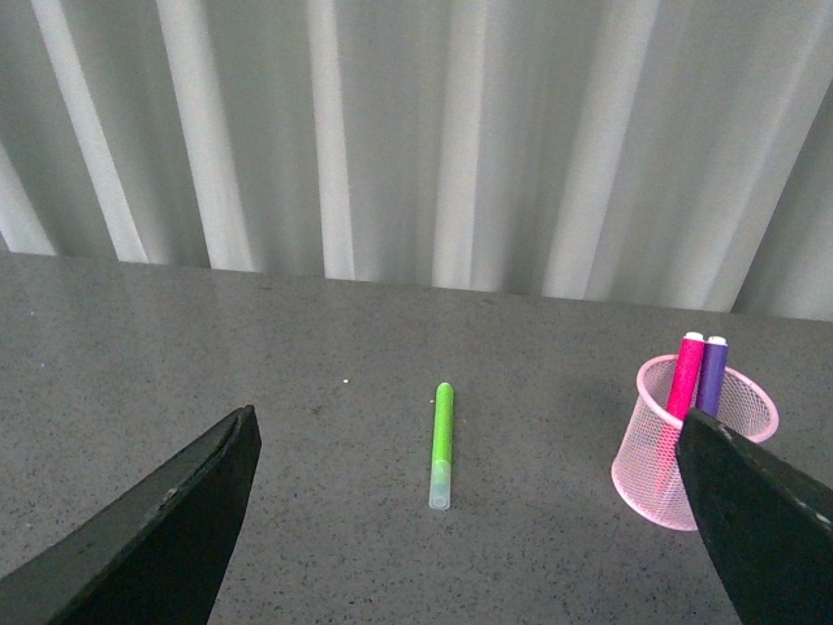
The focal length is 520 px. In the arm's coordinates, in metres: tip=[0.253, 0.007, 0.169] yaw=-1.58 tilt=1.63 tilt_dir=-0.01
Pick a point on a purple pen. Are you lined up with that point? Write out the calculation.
Purple pen: at (716, 352)
Spot straight below the gripper: below the picture
Offset right in the picture ~ 0.200 m
Offset up in the picture ~ 0.225 m
Picture right, in the arm's axes = (cos(yaw), sin(yaw)) = (cos(-1.58), sin(-1.58)) = (-0.009, -1.000)
Picture up, in the arm's axes = (-sin(yaw), cos(yaw)) = (1.000, -0.009)
Move = offset right * picture right + offset up * picture up = 0.200 * (-0.009, -1.000) + 0.225 * (1.000, -0.009) = (0.223, -0.202) m
New position = tip + move = (0.253, 0.007) + (0.223, -0.202) = (0.476, -0.195) m
Distance to move = sqrt(0.223**2 + (-0.202)**2) = 0.301 m
Lined up (within 0.02 m)? 0.301 >= 0.02, so no
